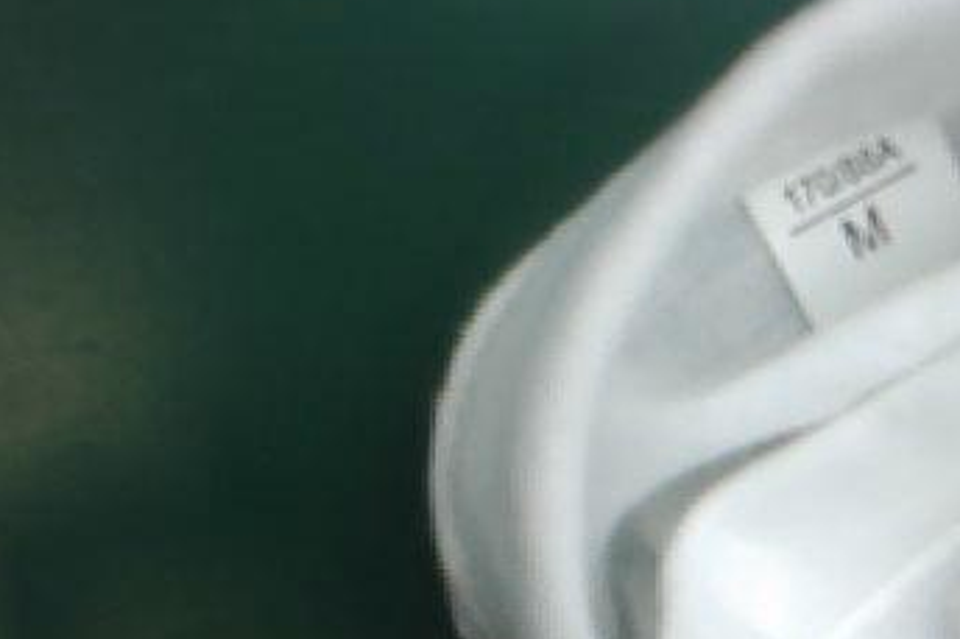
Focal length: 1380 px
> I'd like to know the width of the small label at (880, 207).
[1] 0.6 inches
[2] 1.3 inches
1
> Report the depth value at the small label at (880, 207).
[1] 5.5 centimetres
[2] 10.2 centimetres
2
